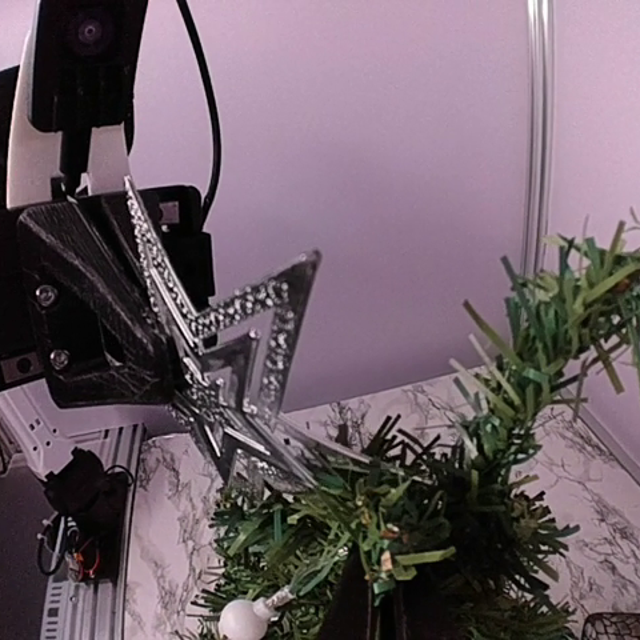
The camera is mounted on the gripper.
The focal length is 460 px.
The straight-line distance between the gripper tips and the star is 1.9 inches.
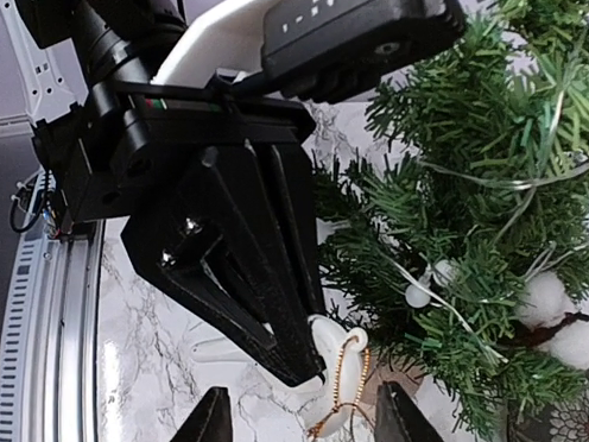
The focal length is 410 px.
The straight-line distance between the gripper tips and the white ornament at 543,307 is 7.4 inches.
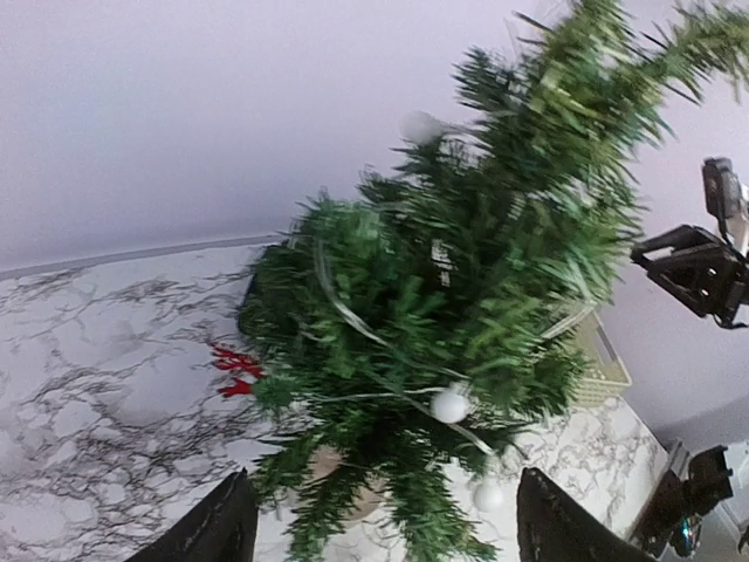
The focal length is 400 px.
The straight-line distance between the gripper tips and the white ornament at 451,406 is 3.0 inches.
